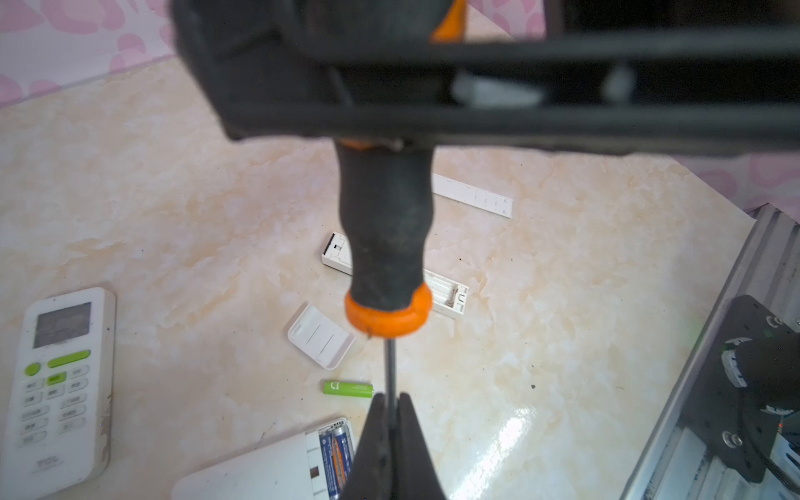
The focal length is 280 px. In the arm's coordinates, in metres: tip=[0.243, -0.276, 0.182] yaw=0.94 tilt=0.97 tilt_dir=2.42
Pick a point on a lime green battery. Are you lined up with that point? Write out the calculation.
Lime green battery: pixel (334, 388)
Where the gripper would land if lowered straight down: (360, 413)
Gap right in the image ≈ -0.024 m
Gap up in the image ≈ 0.019 m
Image right, in the arm's axes = (cos(yaw), sin(yaw)) = (cos(0.94), sin(0.94)) = (0.590, 0.808)
Image up, in the arm's axes = (-sin(yaw), cos(yaw)) = (-0.808, 0.590)
Move = gap right * image right + gap up * image up = -0.024 * (0.590, 0.808) + 0.019 * (-0.808, 0.590) = (-0.030, -0.008) m
Target = tip + move = (0.243, -0.276) + (-0.030, -0.008) = (0.213, -0.284) m
Distance to move = sqrt((-0.030)^2 + (-0.008)^2) = 0.031 m
Lined up (within 0.02 m)? 0.031 >= 0.02, so no
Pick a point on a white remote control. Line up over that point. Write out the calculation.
White remote control: pixel (59, 408)
Where the gripper would land if lowered straight down: (360, 413)
Gap right in the image ≈ -0.224 m
Gap up in the image ≈ 0.005 m
Image right, in the arm's axes = (cos(yaw), sin(yaw)) = (cos(0.94), sin(0.94)) = (0.590, 0.808)
Image up, in the arm's axes = (-sin(yaw), cos(yaw)) = (-0.808, 0.590)
Move = gap right * image right + gap up * image up = -0.224 * (0.590, 0.808) + 0.005 * (-0.808, 0.590) = (-0.136, -0.178) m
Target = tip + move = (0.243, -0.276) + (-0.136, -0.178) = (0.107, -0.454) m
Distance to move = sqrt((-0.136)^2 + (-0.178)^2) = 0.224 m
Lined up to begin with (within 0.02 m)? 0.224 >= 0.02, so no
